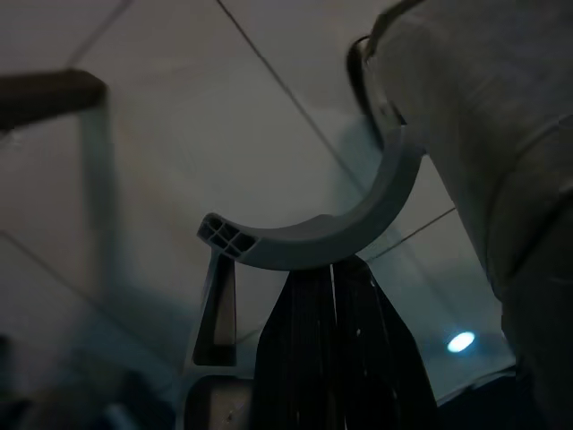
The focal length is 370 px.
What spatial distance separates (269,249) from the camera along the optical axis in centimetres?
8.8

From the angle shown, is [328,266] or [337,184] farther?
[337,184]

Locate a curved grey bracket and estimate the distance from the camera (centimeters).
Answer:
(313, 235), 9.0 centimeters

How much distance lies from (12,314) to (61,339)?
125 millimetres

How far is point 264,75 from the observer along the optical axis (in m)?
0.627

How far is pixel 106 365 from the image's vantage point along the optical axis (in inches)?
35.95

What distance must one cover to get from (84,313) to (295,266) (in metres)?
0.971

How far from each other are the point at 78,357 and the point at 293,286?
40.84 inches

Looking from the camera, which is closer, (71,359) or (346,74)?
(346,74)

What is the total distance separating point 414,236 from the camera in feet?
2.447

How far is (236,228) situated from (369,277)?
38 millimetres

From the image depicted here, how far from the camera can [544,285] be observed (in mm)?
83

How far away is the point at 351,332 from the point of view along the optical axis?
0.073 metres

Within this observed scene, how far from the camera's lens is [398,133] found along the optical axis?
10.2cm

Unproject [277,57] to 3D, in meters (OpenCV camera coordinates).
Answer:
(-0.021, -0.266, 0.616)

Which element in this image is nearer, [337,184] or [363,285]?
[363,285]

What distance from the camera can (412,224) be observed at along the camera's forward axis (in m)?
0.732

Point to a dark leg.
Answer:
(45,94)

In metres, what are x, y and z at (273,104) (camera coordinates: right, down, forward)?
(-0.029, -0.195, 0.645)
